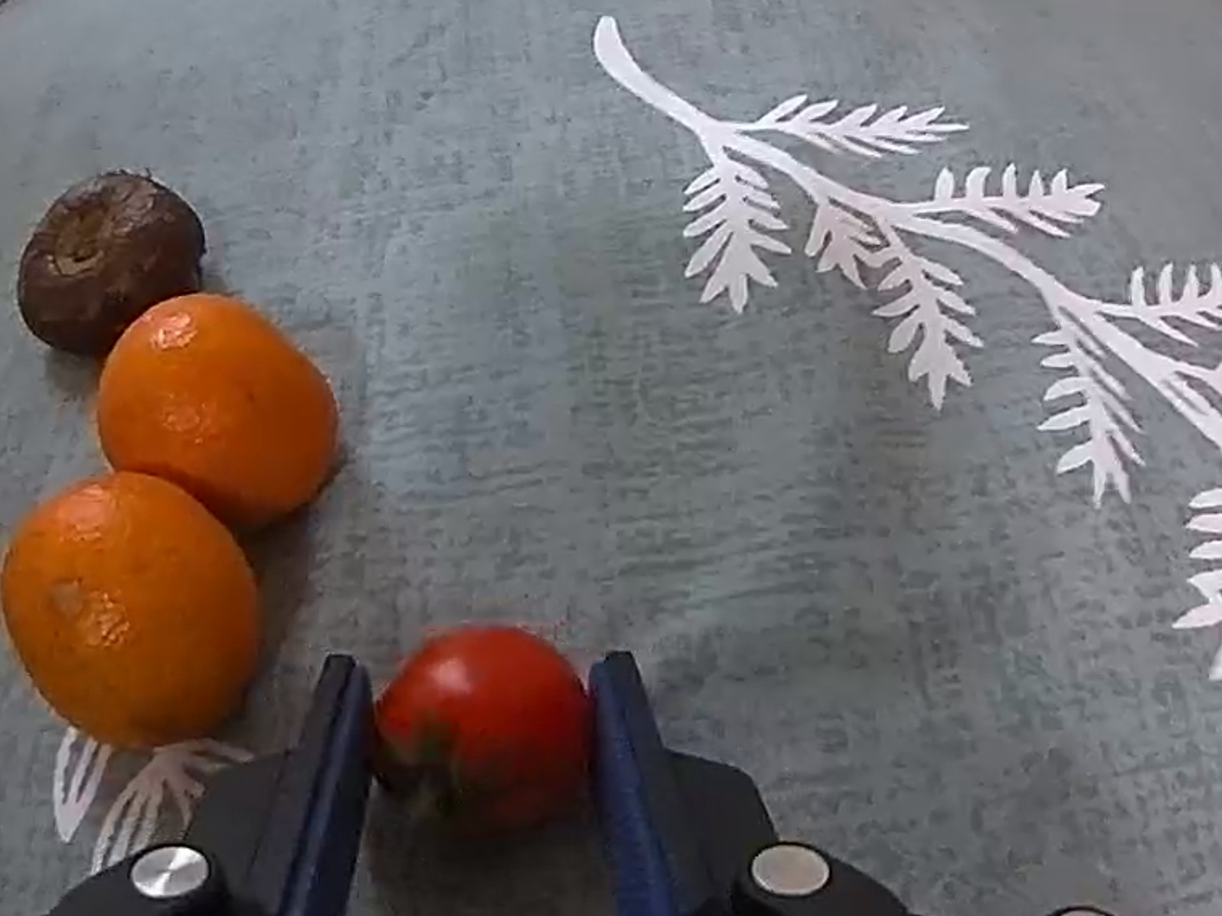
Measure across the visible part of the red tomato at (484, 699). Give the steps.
Physical span ≈ 2.4 cm
Opposite edges: (484, 625), (484, 828)
Span in pixels = 828 − 625 = 203 px
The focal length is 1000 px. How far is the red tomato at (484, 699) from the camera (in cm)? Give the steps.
Depth = focal length × physical span / span in pixels = 1000 × 2.4 / 203 = 11.8 cm
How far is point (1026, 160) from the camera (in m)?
0.189
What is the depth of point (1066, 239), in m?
0.173
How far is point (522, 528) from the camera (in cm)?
15.4
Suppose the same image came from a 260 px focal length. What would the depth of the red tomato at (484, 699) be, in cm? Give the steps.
Depth = focal length × physical span / span in pixels = 260 × 2.4 / 203 = 3.1 cm
